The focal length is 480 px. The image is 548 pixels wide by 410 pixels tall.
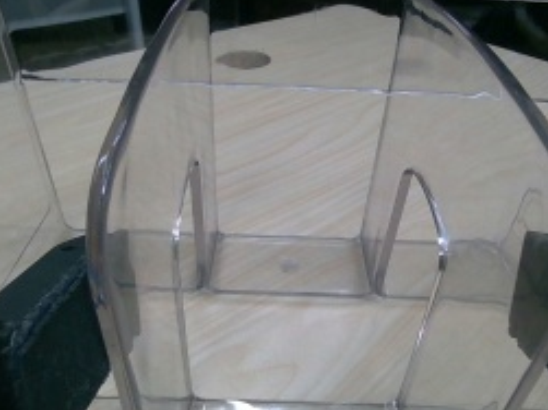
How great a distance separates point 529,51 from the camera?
7.10 inches

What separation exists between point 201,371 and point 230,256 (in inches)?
2.68

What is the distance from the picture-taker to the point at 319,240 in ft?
0.825

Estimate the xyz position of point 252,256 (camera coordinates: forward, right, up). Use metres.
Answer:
(0.244, -0.011, -0.027)

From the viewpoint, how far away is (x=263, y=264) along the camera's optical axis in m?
0.239

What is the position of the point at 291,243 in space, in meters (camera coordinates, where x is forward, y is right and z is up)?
(0.251, 0.009, -0.020)

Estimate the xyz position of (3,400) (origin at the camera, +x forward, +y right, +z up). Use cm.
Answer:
(5.9, -3.4, -2.5)

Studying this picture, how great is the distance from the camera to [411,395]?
0.165 metres

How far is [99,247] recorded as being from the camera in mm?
70

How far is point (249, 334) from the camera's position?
8.05 inches

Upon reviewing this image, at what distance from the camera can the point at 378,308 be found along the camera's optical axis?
0.217 meters

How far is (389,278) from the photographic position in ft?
0.732

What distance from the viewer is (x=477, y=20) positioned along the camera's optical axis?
0.178 metres
